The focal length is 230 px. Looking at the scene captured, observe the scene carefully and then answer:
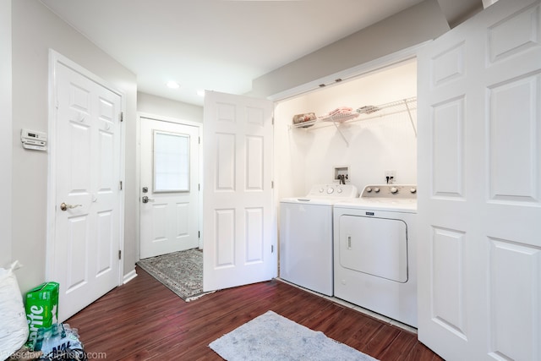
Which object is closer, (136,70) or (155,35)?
(155,35)

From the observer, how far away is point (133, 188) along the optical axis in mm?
2797

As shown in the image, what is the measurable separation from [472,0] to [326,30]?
1025 mm

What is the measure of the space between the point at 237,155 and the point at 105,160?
4.38 feet

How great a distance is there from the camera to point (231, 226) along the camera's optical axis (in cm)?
250

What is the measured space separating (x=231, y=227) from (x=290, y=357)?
134cm

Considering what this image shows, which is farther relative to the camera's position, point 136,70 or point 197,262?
point 197,262

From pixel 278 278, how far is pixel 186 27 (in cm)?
279

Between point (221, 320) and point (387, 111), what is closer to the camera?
point (221, 320)

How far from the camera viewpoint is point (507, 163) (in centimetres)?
115

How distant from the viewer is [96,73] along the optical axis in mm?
2234

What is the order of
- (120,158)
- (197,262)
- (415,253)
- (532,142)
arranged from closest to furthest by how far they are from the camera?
(532,142) < (415,253) < (120,158) < (197,262)

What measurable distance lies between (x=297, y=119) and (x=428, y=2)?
1707mm

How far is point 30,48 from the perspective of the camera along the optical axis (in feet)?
5.23

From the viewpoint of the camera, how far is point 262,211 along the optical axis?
2676mm

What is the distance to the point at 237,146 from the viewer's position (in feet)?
8.37

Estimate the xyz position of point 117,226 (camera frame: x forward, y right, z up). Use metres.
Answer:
(2.49, -1.67, -0.50)

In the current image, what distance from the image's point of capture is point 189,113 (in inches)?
155

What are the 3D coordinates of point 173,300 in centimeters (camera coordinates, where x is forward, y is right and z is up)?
(222, -95, -117)

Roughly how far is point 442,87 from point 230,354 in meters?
2.20

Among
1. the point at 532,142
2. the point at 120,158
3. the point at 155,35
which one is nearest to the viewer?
the point at 532,142

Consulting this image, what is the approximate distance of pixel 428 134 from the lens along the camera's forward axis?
154 centimetres

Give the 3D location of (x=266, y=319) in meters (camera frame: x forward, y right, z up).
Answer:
(1.87, -0.03, -1.15)
